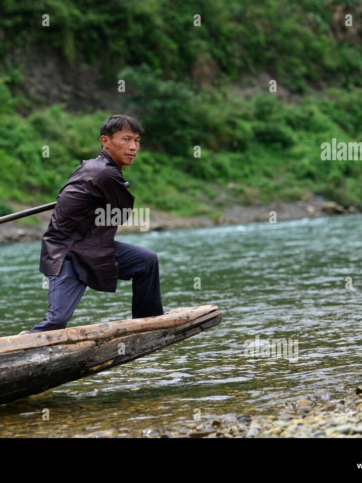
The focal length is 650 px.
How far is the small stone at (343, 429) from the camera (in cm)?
379.5
